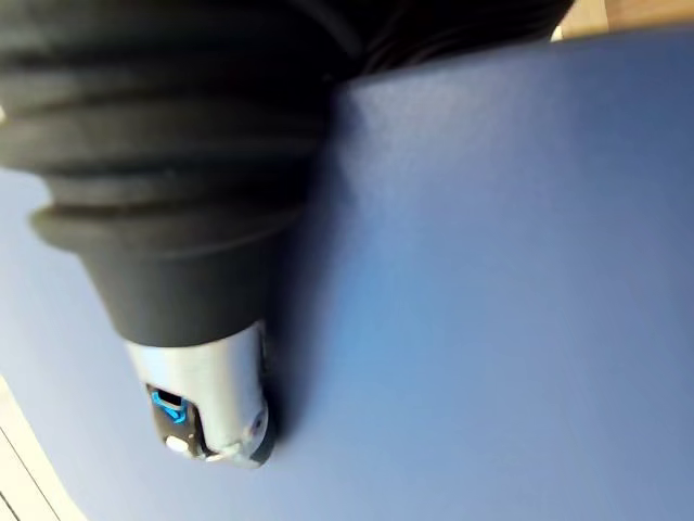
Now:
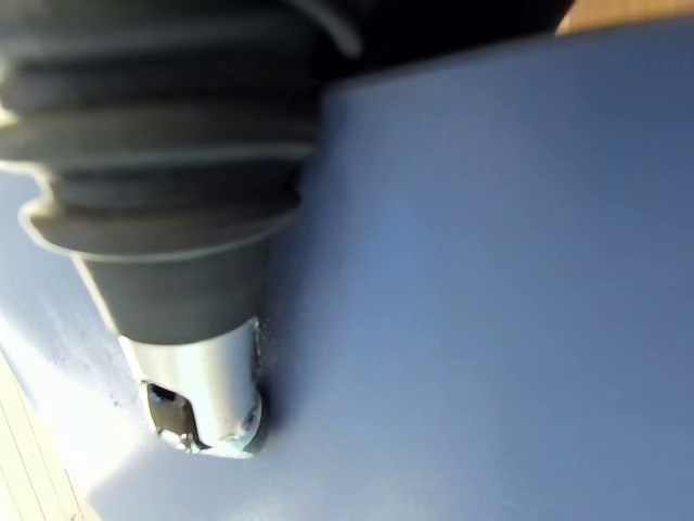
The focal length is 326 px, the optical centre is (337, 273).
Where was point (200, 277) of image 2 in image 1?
moved
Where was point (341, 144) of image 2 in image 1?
moved
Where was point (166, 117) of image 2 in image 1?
moved
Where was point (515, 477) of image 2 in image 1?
out of view
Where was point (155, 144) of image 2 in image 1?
moved
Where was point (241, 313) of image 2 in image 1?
on the gripper
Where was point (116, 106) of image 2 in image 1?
moved
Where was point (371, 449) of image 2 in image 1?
out of view
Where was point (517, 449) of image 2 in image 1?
out of view
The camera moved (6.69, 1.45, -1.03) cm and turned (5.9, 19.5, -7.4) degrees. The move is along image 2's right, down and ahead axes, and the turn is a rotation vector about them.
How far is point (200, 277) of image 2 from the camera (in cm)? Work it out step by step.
Match in image 1: it moved, so can't triangulate
Depth by eye ≈ 6.0 cm
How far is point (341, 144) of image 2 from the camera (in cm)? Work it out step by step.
Match in image 1: it moved, so can't triangulate
Depth by eye ≈ 6.0 cm
